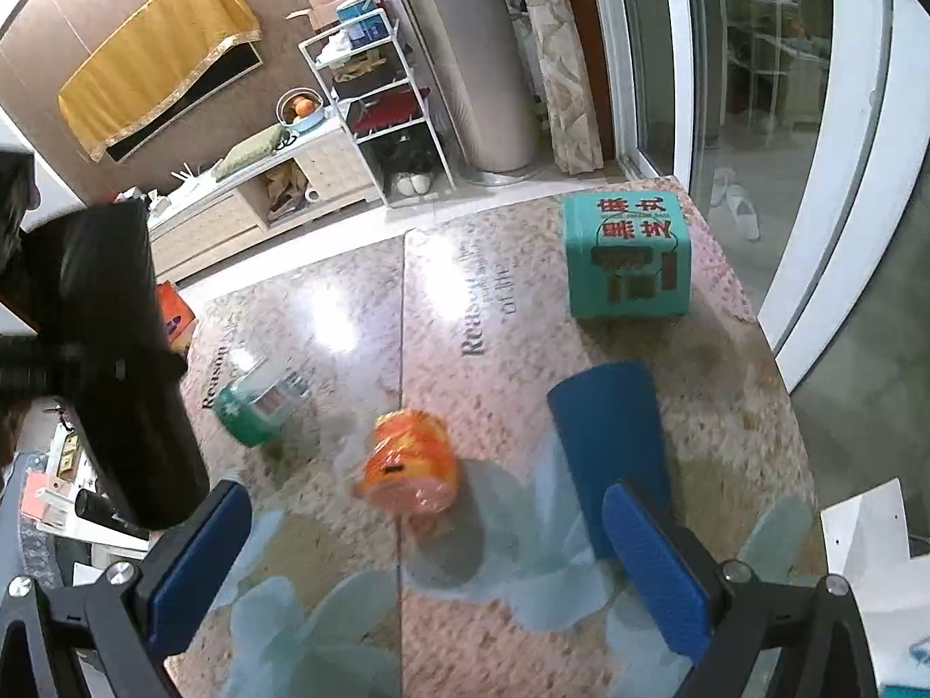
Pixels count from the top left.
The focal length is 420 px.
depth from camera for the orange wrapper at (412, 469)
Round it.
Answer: 26cm
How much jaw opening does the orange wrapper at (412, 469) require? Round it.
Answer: 6cm
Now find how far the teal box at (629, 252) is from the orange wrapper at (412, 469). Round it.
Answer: 20cm
